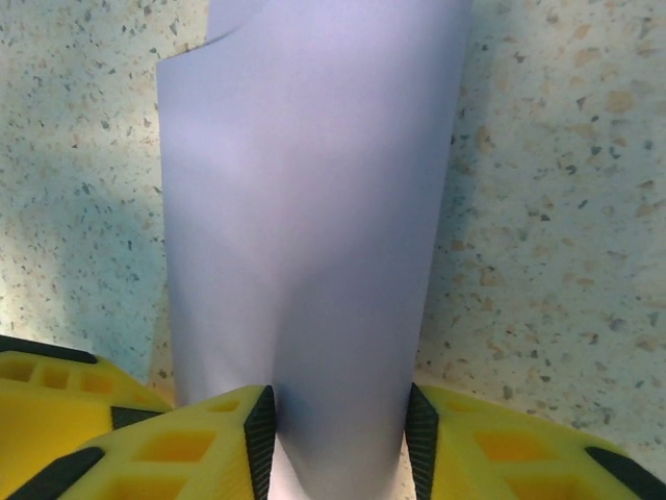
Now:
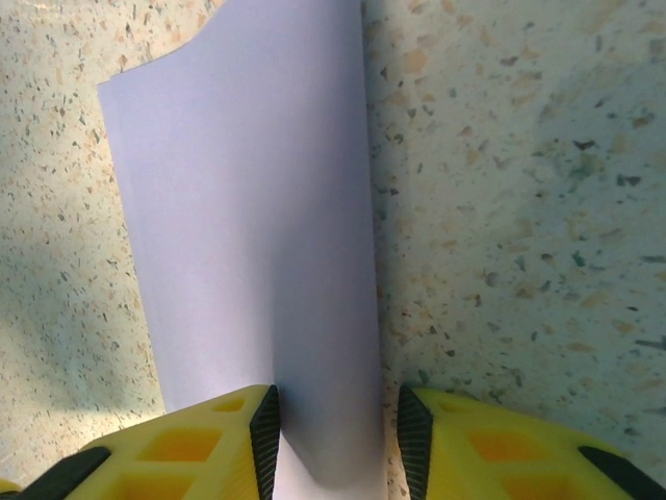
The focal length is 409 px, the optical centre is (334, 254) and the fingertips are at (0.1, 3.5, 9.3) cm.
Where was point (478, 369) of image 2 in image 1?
[568, 399]
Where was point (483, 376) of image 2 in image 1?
[571, 406]
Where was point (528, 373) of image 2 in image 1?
[619, 414]
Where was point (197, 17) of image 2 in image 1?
out of view
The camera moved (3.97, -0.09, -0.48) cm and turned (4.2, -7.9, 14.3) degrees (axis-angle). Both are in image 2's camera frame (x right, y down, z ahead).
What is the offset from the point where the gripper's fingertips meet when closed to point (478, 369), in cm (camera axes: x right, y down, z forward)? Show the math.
In image 1: (568, 399)
Lens distortion: small
Corrected for the turn = (568, 399) rotated by (-4.2, 7.9, -14.3) degrees = (695, 372)
Disparity in x = 695 − 478 = 217 px
Pixels from centre = 695 − 334 = 361 px
Depth = (focal length × move right − pixels from centre × move ahead) / disparity = (409 × 3.97 − 361 × (-0.48)) / 217 = (1623.73 − (-173.28)) / 217 = 1797.01 / 217 = 8.3 cm
Right of the camera = (x − centre x) × depth / focal length = (478 − 334) × 8.3 / 409 = 2.9 cm
Down from the camera = (y − centre y) × depth / focal length = (369 − 254) × 8.3 / 409 = 2.3 cm
Offset = (right, down, depth) − fingertips = (2.9, 2.3, 8.3) − (0.1, 3.5, 9.3) = (2.8, -1.2, -1.0) cm
Is that point where the fingertips would close? maybe
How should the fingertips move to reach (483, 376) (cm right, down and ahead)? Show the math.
In image 1: (571, 406)
Lens distortion: small
Corrected for the turn = (571, 406) rotated by (-4.2, 7.9, -14.3) degrees = (701, 379)
Disparity in x = 701 − 483 = 218 px
Pixels from centre = 701 − 334 = 367 px
Depth = (focal length × move right − pixels from centre × move ahead) / disparity = (409 × 3.97 − 367 × (-0.48)) / 218 = (1623.73 − (-176.16)) / 218 = 1799.89 / 218 = 8.3 cm
Right of the camera = (x − centre x) × depth / focal length = (483 − 334) × 8.3 / 409 = 3.0 cm
Down from the camera = (y − centre y) × depth / focal length = (376 − 254) × 8.3 / 409 = 2.5 cm
Offset = (right, down, depth) − fingertips = (3.0, 2.5, 8.3) − (0.1, 3.5, 9.3) = (2.9, -1.0, -1.0) cm
Is that point where the fingertips would close? maybe
